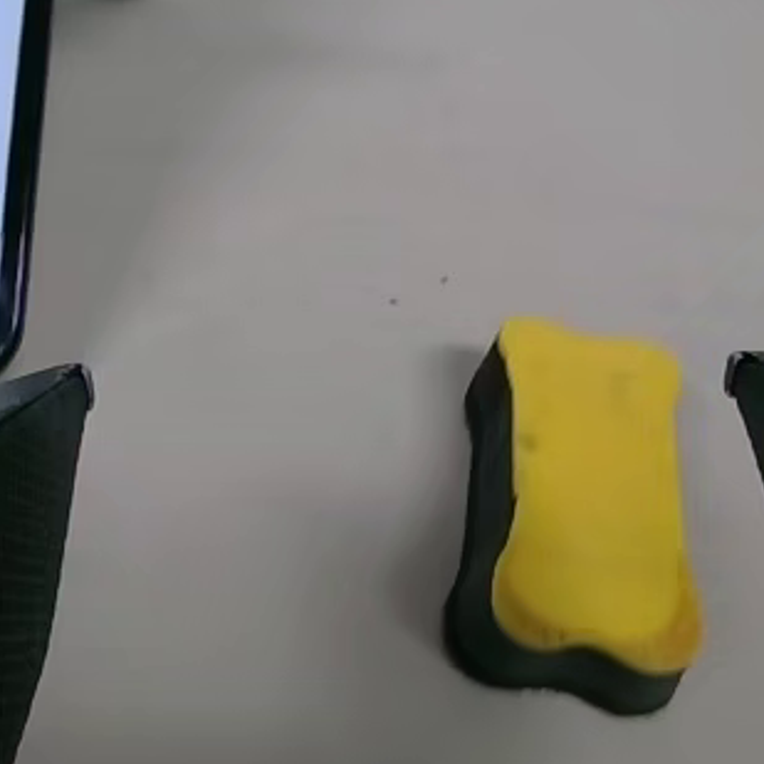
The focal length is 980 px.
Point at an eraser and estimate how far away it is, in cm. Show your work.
Position in the image: (577, 505)
Endpoints: (465, 506), (686, 527)
Apparent size = √((686 - 465)² + (527 - 506)²) = 222 px
Physical size ≈ 3.7 cm
Distance from the camera = focal length · physical size / apparent size = 980 · 3.7 / 222 = 16.3 cm
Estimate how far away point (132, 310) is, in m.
0.198
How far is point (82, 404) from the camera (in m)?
0.103
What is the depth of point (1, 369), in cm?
17.9
